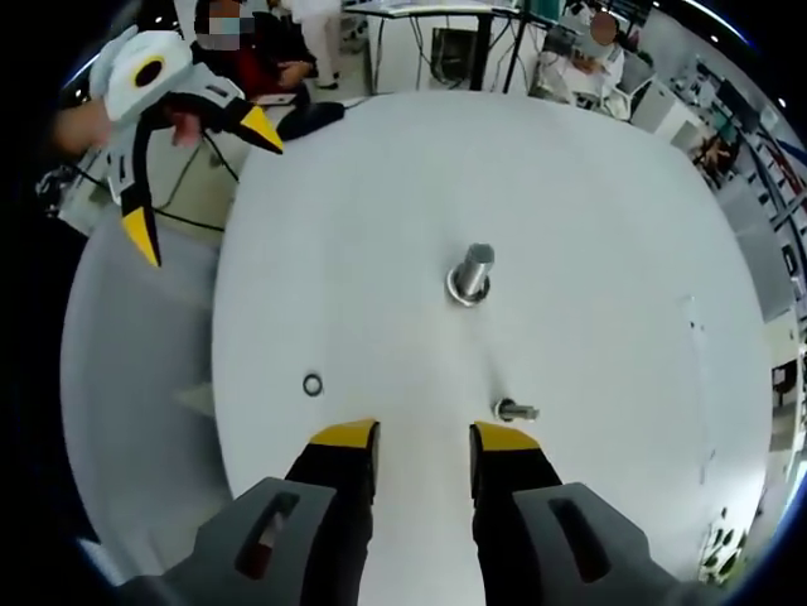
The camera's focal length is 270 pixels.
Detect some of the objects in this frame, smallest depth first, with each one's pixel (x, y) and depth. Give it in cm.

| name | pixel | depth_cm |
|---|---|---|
| silver metal bolt | [506, 409] | 18.1 |
| silver metal bolt | [468, 283] | 19.4 |
| metal ring | [313, 386] | 20.3 |
| metal ring | [459, 298] | 21.1 |

